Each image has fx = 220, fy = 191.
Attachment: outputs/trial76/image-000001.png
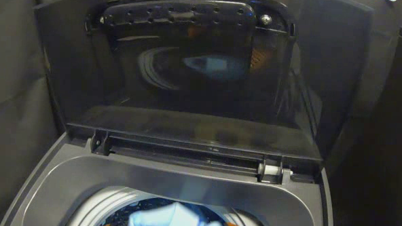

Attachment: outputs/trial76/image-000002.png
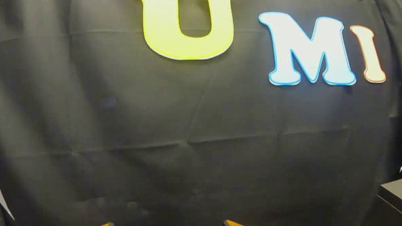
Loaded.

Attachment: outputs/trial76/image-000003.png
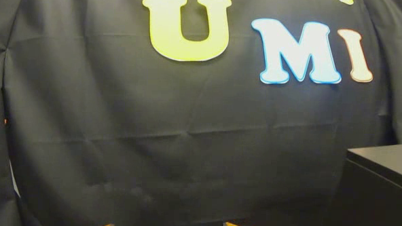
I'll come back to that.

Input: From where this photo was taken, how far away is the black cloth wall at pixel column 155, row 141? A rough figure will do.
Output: About 698 mm.
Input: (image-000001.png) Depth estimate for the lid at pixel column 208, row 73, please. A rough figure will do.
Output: About 204 mm.
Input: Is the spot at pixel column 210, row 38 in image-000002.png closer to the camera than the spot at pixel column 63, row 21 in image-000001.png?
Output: No.
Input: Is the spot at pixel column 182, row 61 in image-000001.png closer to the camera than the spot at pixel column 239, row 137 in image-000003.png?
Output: Yes.
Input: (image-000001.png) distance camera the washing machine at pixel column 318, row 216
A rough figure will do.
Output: About 188 mm.
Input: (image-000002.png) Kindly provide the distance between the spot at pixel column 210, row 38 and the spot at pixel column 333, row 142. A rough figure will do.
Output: About 584 mm.
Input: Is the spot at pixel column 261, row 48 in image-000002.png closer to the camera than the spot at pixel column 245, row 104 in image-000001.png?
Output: No.
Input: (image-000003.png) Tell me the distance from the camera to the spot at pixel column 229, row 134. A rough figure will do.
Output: About 756 mm.
